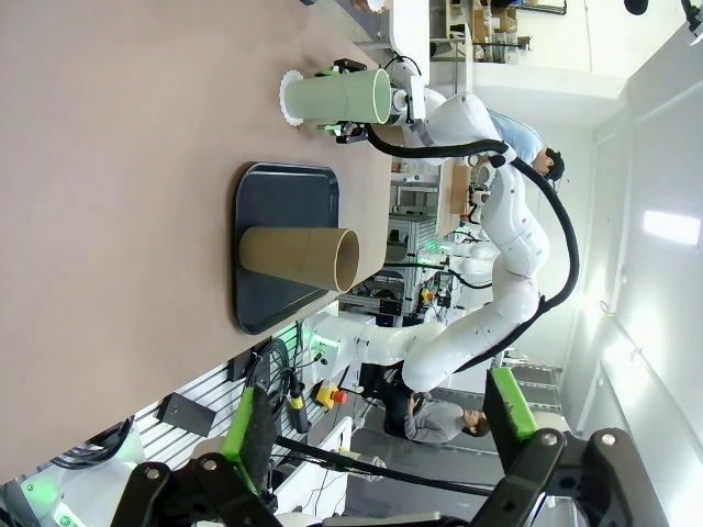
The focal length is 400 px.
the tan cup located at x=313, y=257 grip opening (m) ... 0.070
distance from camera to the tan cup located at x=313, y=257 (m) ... 0.501
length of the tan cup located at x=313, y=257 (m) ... 0.170
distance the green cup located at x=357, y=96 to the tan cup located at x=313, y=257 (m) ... 0.253
